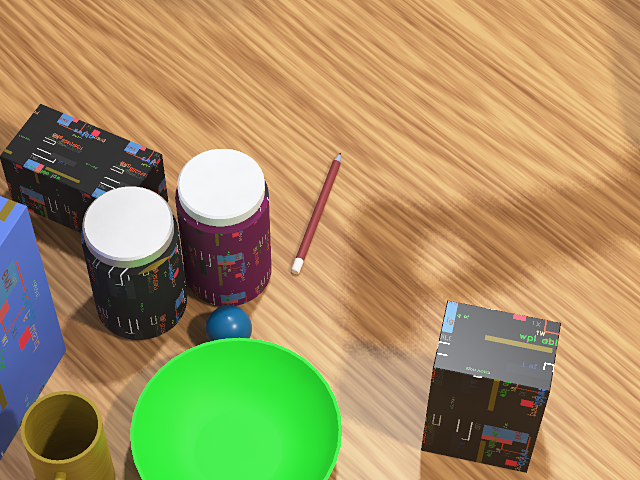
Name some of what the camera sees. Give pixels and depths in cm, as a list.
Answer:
- jar (224, 227): 128.9 cm

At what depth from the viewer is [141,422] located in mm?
1291

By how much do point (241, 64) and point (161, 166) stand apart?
0.203m

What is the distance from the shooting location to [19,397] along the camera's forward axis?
1301mm

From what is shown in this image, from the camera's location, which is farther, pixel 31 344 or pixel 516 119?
pixel 516 119

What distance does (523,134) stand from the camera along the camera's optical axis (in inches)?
59.65

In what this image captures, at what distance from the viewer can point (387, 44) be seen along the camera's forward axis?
5.188 feet

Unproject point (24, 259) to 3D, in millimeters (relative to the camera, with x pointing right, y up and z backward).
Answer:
(-241, -16, -1209)

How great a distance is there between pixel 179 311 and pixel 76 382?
0.114m

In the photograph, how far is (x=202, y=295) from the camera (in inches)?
54.63

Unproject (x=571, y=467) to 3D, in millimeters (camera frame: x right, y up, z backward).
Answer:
(222, -201, -1309)

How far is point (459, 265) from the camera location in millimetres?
1426

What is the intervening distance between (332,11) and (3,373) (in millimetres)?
580

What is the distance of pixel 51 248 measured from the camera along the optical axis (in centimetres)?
143.4

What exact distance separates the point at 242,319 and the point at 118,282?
12.4 cm

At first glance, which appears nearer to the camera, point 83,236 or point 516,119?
point 83,236

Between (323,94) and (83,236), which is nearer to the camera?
(83,236)

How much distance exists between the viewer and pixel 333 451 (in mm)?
1273
